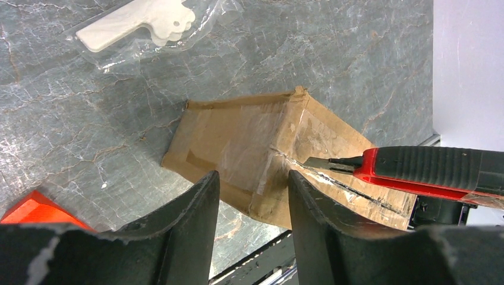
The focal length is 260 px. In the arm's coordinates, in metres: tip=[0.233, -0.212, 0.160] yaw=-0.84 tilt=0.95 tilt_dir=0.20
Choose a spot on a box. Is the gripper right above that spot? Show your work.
Box: pixel (247, 136)
Going straight down, the gripper lands at: (252, 175)
Error right in the image: about 0.007 m
Error up in the image: about 0.021 m
Image right, in the arm's axes = (cos(yaw), sin(yaw)) = (cos(-0.84), sin(-0.84)) = (0.667, -0.745)
Image up, in the arm's axes = (-sin(yaw), cos(yaw)) = (0.745, 0.667)
Move = error right * image right + error up * image up = 0.007 * (0.667, -0.745) + 0.021 * (0.745, 0.667) = (0.020, 0.009) m
Goal = tip + move = (0.233, -0.212) + (0.020, 0.009) = (0.253, -0.203) m
Distance to move = sqrt(0.020^2 + 0.009^2) = 0.022 m
Lined up (within 0.02 m)? 0.022 >= 0.02, so no
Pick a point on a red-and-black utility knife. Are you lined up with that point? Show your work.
Red-and-black utility knife: pixel (432, 171)
Going straight down, the gripper lands at: (252, 175)
Error right in the image: about 0.035 m
Error up in the image: about 0.010 m
Image right, in the arm's axes = (cos(yaw), sin(yaw)) = (cos(-0.84), sin(-0.84)) = (0.667, -0.745)
Image up, in the arm's axes = (-sin(yaw), cos(yaw)) = (0.745, 0.667)
Move = error right * image right + error up * image up = 0.035 * (0.667, -0.745) + 0.010 * (0.745, 0.667) = (0.031, -0.019) m
Goal = tip + move = (0.233, -0.212) + (0.031, -0.019) = (0.264, -0.231) m
Distance to move = sqrt(0.031^2 + (-0.019)^2) = 0.036 m
Lined up (within 0.02 m)? 0.036 >= 0.02, so no
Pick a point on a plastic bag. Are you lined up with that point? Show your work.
Plastic bag: pixel (112, 40)
Going straight down, the gripper lands at: (252, 175)
Error right in the image: about -0.052 m
Error up in the image: about 0.101 m
Image right, in the arm's axes = (cos(yaw), sin(yaw)) = (cos(-0.84), sin(-0.84)) = (0.667, -0.745)
Image up, in the arm's axes = (-sin(yaw), cos(yaw)) = (0.745, 0.667)
Move = error right * image right + error up * image up = -0.052 * (0.667, -0.745) + 0.101 * (0.745, 0.667) = (0.041, 0.106) m
Goal = tip + move = (0.233, -0.212) + (0.041, 0.106) = (0.274, -0.106) m
Distance to move = sqrt(0.041^2 + 0.106^2) = 0.114 m
Lined up (within 0.02 m)? 0.114 >= 0.02, so no
